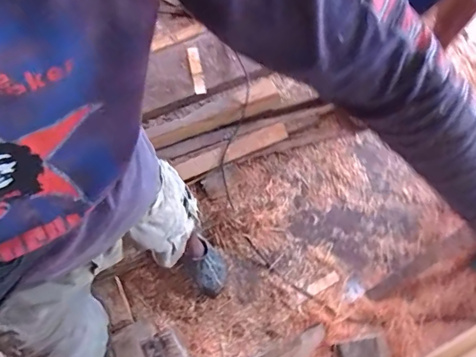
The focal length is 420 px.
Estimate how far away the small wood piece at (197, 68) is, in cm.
151.0
